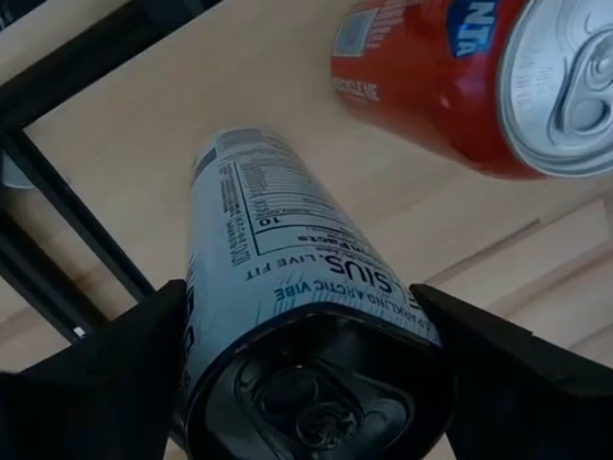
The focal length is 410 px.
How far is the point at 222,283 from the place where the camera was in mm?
85

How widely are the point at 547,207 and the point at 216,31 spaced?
0.876 feet

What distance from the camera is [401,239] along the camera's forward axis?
247 millimetres

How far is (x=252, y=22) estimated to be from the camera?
181 millimetres

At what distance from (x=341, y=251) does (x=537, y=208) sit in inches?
10.95

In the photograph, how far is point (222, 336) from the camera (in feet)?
0.241

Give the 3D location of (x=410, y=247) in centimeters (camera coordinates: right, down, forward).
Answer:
(6.2, 1.0, 25.3)

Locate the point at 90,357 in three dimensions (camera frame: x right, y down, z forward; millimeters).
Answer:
(-33, 19, 60)

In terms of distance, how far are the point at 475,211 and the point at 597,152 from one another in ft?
0.688

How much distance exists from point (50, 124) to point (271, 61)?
0.105 m

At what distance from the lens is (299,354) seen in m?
0.074

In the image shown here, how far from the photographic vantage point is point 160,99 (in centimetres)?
18.5

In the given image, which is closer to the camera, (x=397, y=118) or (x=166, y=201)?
(x=397, y=118)

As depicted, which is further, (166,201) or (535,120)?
(166,201)

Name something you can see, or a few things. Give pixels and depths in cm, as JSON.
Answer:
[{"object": "red soda can", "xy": [475, 83], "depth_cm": 9.7}, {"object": "tall slim can", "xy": [290, 288], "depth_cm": 7.7}]

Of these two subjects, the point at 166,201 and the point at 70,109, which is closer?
the point at 70,109

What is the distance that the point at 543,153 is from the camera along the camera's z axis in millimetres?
98

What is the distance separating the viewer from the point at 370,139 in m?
0.216
